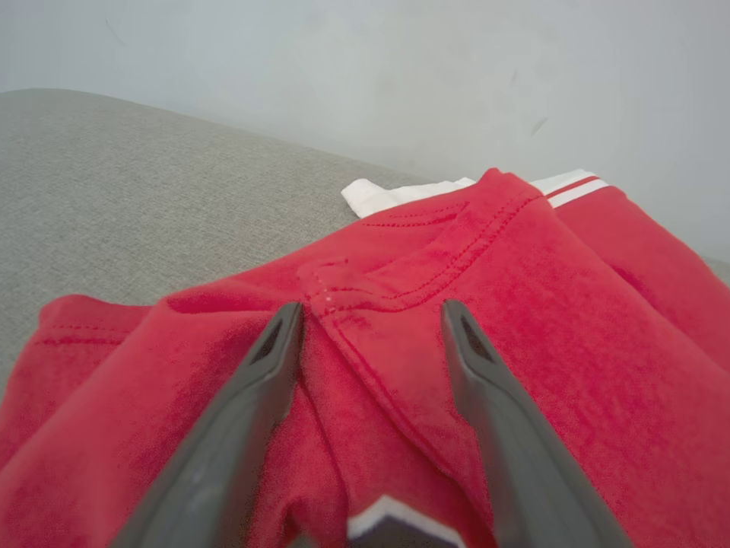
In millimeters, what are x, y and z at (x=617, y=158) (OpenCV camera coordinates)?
(224, -103, 322)

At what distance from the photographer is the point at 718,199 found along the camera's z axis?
0.30m

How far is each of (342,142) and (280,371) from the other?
407mm

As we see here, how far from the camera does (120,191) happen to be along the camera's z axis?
0.23 metres

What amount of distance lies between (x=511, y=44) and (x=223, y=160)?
255 millimetres

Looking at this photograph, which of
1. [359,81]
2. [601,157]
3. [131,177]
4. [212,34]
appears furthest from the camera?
[212,34]

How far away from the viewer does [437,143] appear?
397 millimetres

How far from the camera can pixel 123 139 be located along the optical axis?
0.950ft

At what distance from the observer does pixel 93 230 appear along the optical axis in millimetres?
195

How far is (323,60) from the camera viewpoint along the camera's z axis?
1.341 ft

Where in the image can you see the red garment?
(545, 304)

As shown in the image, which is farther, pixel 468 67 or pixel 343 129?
pixel 343 129

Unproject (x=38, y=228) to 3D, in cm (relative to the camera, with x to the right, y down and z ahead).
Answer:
(-17.0, -2.4, 19.8)

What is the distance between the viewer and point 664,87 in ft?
0.92

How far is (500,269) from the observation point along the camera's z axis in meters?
0.14

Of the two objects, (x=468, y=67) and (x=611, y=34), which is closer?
(x=611, y=34)

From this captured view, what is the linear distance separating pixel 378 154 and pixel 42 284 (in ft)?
1.13

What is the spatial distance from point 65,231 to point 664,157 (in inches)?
16.84
